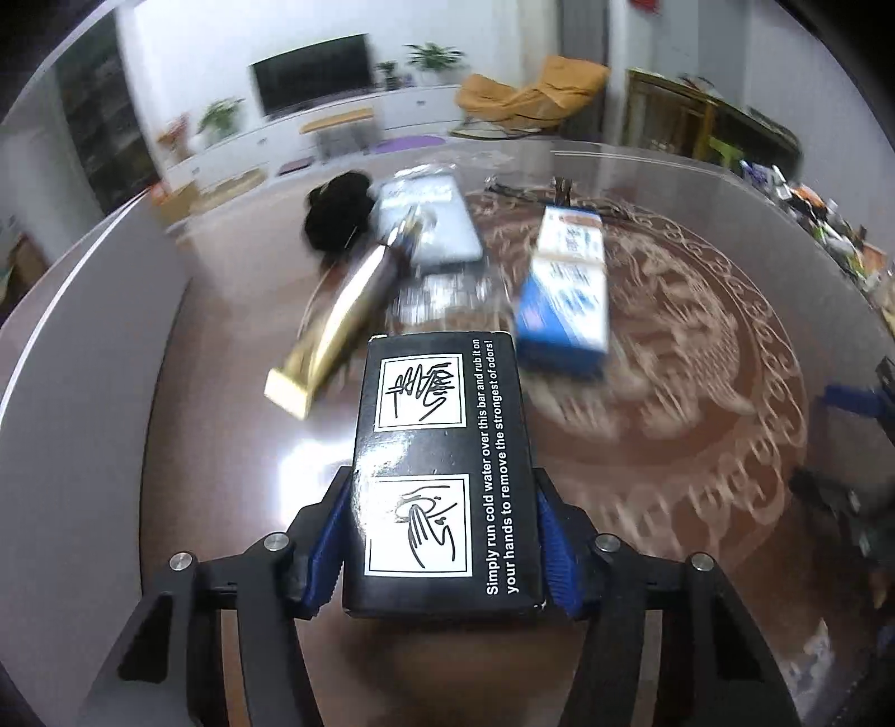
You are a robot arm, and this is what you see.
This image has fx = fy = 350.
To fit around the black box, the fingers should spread 0.054 meters.
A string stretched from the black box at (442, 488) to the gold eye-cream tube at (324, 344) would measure 0.115 meters.
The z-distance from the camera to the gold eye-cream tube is 0.177 meters.
